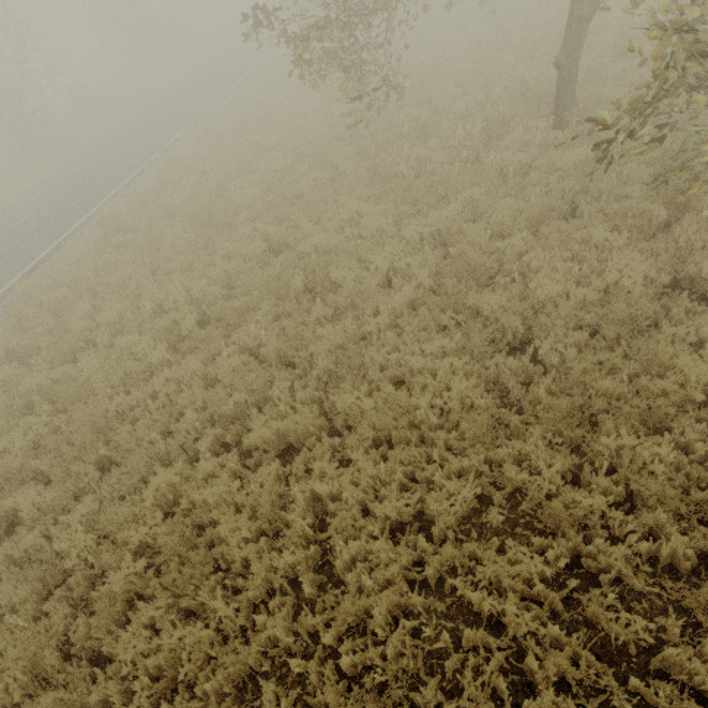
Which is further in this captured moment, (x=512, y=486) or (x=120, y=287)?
(x=120, y=287)

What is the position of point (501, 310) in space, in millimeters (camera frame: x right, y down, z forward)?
(1987, -586, 6650)

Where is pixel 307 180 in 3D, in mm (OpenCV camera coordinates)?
(-1289, -4628, 12576)

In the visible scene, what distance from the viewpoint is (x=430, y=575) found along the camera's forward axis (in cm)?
485

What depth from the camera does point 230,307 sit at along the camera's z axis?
8926 millimetres

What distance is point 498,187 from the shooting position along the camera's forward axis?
10030 millimetres

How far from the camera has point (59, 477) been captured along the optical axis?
23.0ft

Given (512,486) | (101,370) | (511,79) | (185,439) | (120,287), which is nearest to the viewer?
(512,486)

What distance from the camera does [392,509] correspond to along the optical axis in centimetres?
527

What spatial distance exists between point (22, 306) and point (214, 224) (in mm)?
5288

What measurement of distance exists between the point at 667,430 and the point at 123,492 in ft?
22.8

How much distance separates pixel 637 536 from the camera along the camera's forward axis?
4618 mm

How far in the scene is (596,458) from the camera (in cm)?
546

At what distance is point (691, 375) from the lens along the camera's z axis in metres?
5.40

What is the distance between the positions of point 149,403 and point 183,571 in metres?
3.35

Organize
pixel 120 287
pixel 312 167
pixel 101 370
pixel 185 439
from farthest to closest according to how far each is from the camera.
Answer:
pixel 312 167 > pixel 120 287 > pixel 101 370 > pixel 185 439

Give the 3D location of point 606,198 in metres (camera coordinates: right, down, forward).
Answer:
(4.22, -2.63, 8.38)

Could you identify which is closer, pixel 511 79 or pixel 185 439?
pixel 185 439

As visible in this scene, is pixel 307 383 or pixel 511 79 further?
pixel 511 79

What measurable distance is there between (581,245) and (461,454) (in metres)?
4.01

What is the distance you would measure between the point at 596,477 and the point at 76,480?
7193mm

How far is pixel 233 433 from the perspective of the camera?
6.94 metres
